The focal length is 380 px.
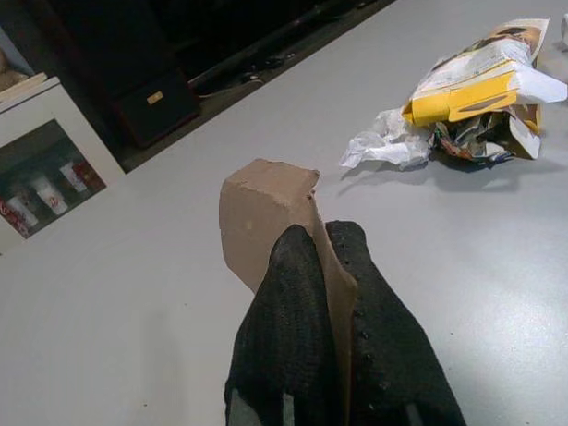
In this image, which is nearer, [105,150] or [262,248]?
[262,248]

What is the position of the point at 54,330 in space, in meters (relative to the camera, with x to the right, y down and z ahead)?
(-0.206, 0.106, 0.335)

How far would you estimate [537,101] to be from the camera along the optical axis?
0.836ft

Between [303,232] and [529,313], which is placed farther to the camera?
[529,313]

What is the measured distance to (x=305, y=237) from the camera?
9.2cm

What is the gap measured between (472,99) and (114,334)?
0.325 metres

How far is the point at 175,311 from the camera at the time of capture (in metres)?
0.287

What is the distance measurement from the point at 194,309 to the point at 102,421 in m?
0.088

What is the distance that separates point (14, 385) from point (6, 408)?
23 millimetres

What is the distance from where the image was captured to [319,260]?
0.083m

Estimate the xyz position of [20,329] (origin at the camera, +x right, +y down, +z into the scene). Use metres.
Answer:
(-0.256, 0.113, 0.362)

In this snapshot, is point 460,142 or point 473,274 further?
point 460,142

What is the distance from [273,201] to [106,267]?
0.337 m

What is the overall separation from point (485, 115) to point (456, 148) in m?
0.029

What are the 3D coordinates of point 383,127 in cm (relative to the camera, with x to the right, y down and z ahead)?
(9.6, -8.2, 36.7)

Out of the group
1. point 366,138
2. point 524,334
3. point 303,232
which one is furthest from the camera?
point 366,138

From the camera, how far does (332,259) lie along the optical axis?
0.078m

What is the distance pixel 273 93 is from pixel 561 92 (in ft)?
1.553

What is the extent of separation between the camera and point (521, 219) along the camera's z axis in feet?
0.750

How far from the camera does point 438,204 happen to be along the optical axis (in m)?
0.269

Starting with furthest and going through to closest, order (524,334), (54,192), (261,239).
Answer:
(54,192) → (524,334) → (261,239)

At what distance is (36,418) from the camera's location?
0.253 metres

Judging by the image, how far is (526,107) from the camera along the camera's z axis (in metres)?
0.275
